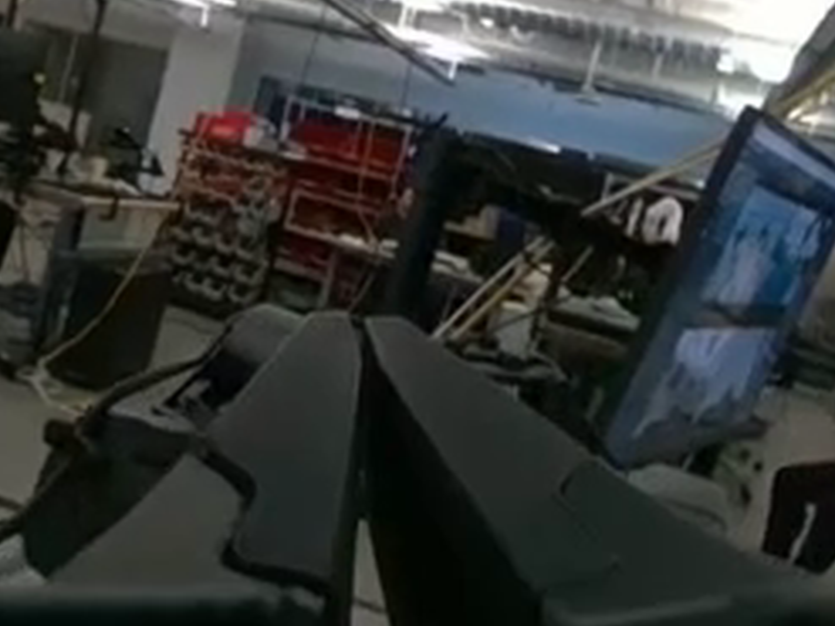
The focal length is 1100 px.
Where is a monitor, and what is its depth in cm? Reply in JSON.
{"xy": [731, 282], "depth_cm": 128.9}
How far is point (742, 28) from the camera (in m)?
5.42
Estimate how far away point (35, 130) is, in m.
5.57
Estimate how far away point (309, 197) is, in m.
5.08
